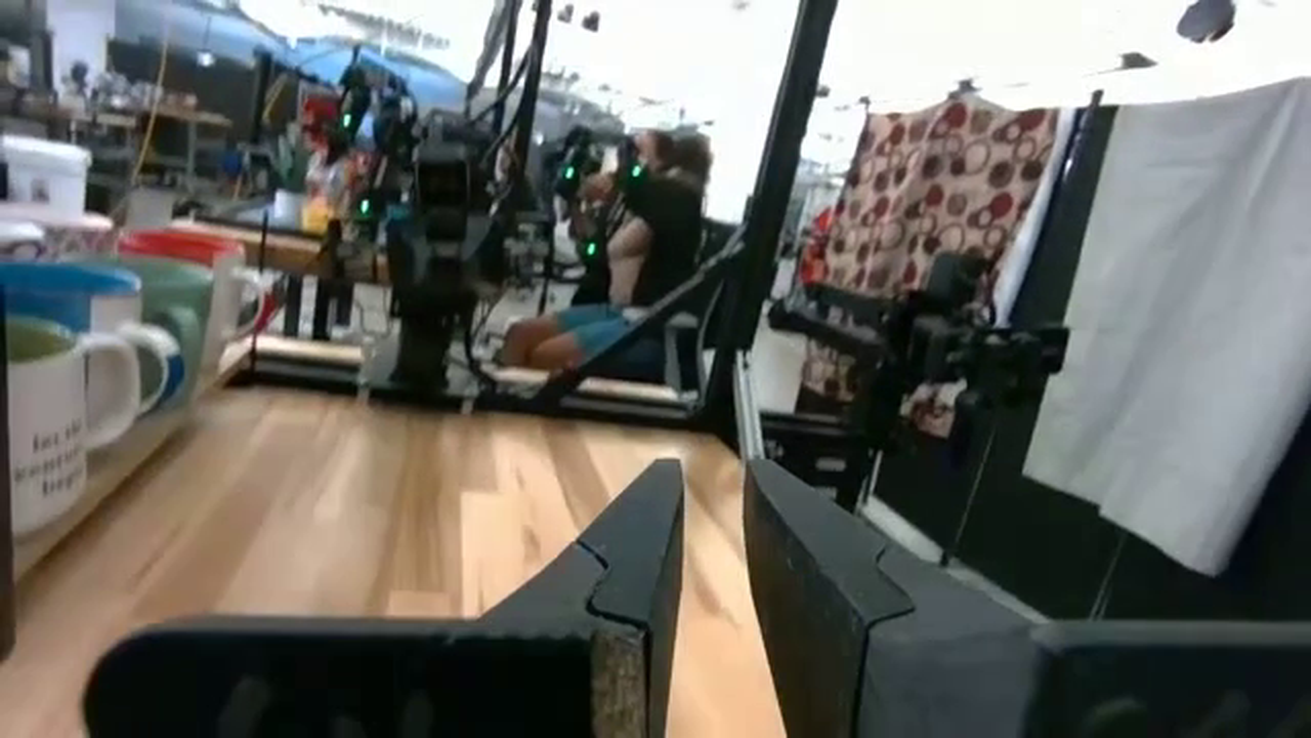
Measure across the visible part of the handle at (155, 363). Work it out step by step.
Real size ≈ 4.6 cm
Endpoints: (144, 324), (165, 399)
Size in pixels = √((165 − 144)² + (399 − 324)²) = 78 px
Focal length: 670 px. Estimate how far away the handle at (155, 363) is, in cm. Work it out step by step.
Distance = focal length × real size ÷ size in pixels = 670 × 4.6 ÷ 78 = 39.5 cm
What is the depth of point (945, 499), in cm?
271.0
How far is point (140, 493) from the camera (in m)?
0.447
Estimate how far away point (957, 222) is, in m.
2.512
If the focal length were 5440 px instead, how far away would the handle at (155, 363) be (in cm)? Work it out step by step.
Distance = focal length × real size ÷ size in pixels = 5440 × 4.6 ÷ 78 = 320.8 cm
